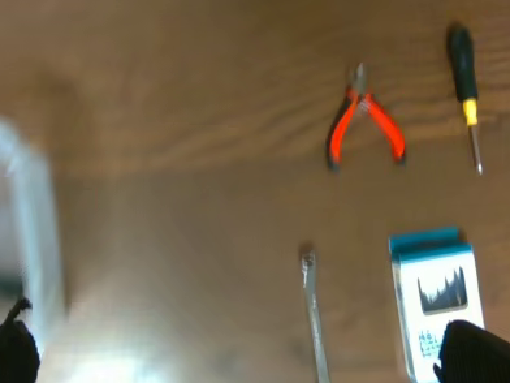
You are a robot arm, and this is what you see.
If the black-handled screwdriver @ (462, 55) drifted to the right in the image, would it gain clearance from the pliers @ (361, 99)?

Yes

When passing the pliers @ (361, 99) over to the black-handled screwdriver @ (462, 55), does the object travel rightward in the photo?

Yes

